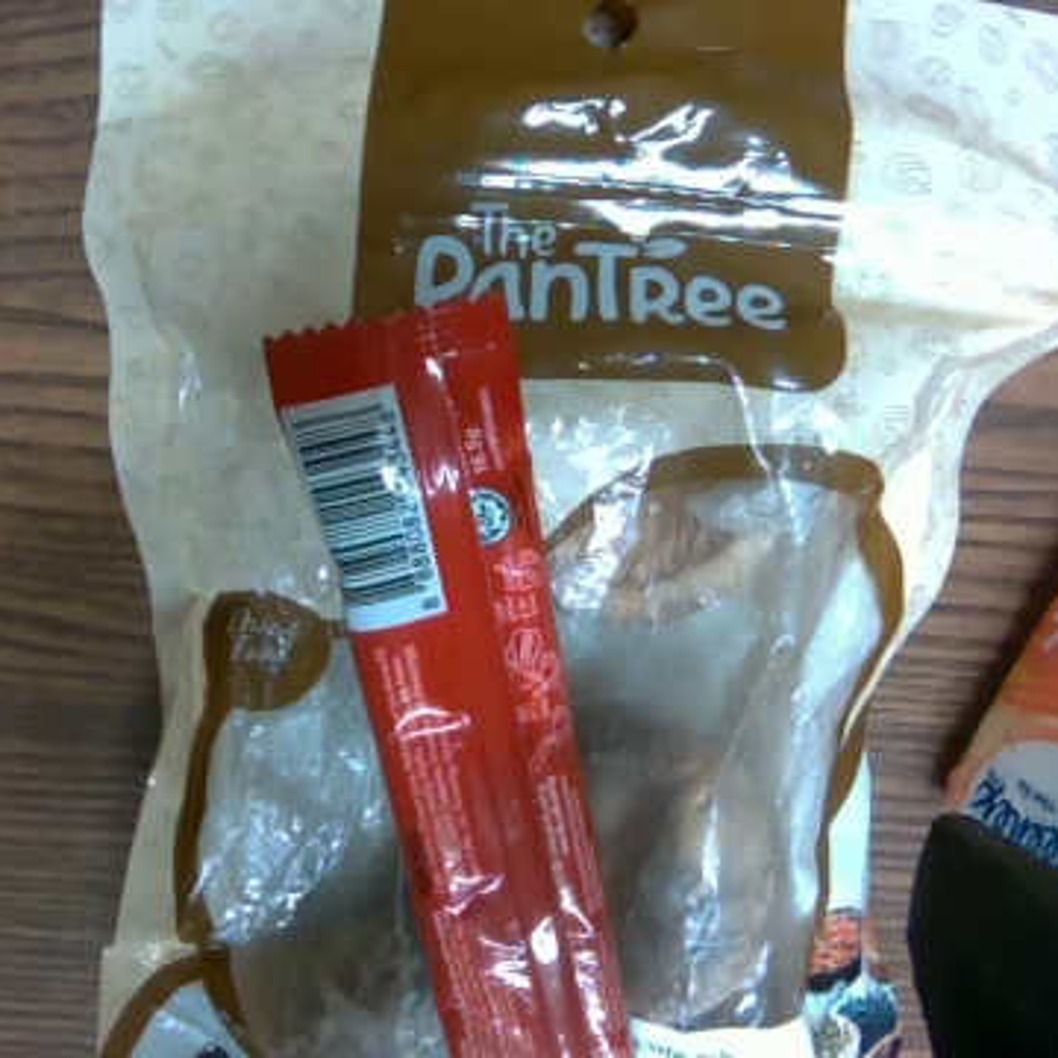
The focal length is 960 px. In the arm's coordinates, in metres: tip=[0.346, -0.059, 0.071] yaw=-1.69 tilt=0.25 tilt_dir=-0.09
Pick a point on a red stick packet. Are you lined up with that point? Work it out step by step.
Red stick packet: pixel (459, 706)
Going straight down, the gripper lands at: (413, 704)
Offset right in the picture ≈ 0.006 m
Offset up in the picture ≈ 0.000 m
Picture right, in the arm's axes = (cos(yaw), sin(yaw)) = (cos(-1.69), sin(-1.69)) = (-0.119, -0.993)
Picture up, in the arm's axes = (-sin(yaw), cos(yaw)) = (0.993, -0.119)
Move = offset right * picture right + offset up * picture up = 0.006 * (-0.119, -0.993) + 0.000 * (0.993, -0.119) = (-0.001, -0.006) m
Goal = tip + move = (0.346, -0.059) + (-0.001, -0.006) = (0.345, -0.065) m
Distance to move = sqrt((-0.001)^2 + (-0.006)^2) = 0.006 m
Lined up (within 0.02 m)? 0.006 < 0.02, so yes
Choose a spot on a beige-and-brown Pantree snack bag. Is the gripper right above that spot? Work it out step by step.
Beige-and-brown Pantree snack bag: pixel (653, 324)
Going straight down, the gripper lands at: (413, 704)
Offset right in the picture ≈ 0.033 m
Offset up in the picture ≈ 0.054 m
Picture right, in the arm's axes = (cos(yaw), sin(yaw)) = (cos(-1.69), sin(-1.69)) = (-0.119, -0.993)
Picture up, in the arm's axes = (-sin(yaw), cos(yaw)) = (0.993, -0.119)
Move = offset right * picture right + offset up * picture up = 0.033 * (-0.119, -0.993) + 0.054 * (0.993, -0.119) = (0.050, -0.039) m
Goal = tip + move = (0.346, -0.059) + (0.050, -0.039) = (0.396, -0.098) m
Distance to move = sqrt(0.050^2 + (-0.039)^2) = 0.063 m
Lined up (within 0.02 m)? 0.063 >= 0.02, so no
